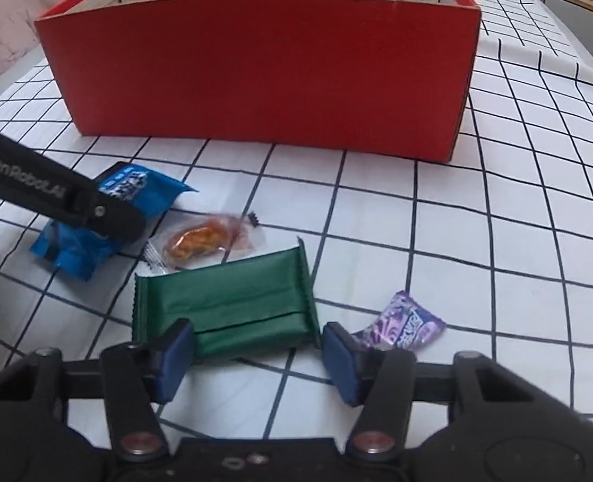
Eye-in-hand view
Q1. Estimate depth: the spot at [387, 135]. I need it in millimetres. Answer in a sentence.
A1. The spot at [387, 135] appears at a camera distance of 235 millimetres.

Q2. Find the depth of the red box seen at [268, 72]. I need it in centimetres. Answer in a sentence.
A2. From the viewpoint of this photo, the red box seen at [268, 72] is 21.0 centimetres away.

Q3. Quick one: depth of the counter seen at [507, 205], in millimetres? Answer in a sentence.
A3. From where the picture was taken, the counter seen at [507, 205] is about 222 millimetres away.

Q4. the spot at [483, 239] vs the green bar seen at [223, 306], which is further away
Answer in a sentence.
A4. Of the two, the spot at [483, 239] and the green bar seen at [223, 306], the farther is the spot at [483, 239].

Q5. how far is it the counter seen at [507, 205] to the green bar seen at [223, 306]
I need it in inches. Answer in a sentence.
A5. The counter seen at [507, 205] and the green bar seen at [223, 306] sit about 7.1 inches from each other.

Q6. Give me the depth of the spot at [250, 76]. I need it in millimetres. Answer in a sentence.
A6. Relative to the camera, the spot at [250, 76] sits at a depth of 214 millimetres.

